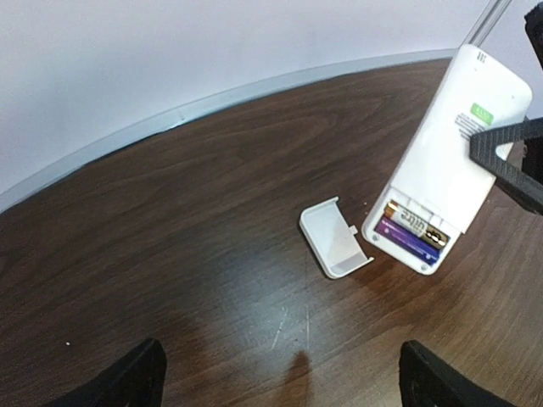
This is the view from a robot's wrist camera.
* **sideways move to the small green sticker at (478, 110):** right by 0.11 meters
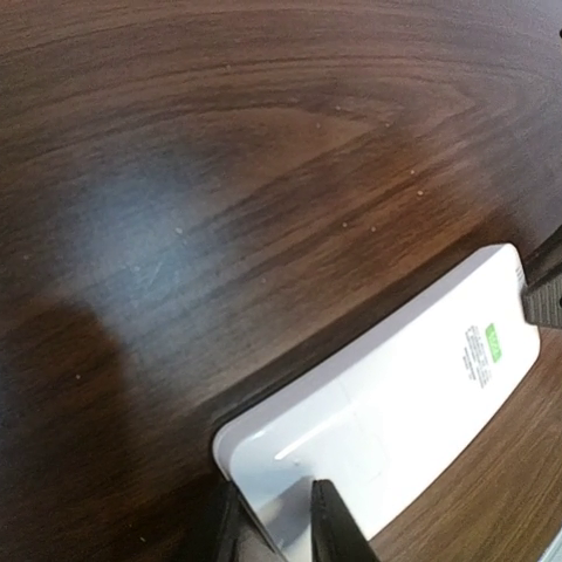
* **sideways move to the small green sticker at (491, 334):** right by 0.08 meters
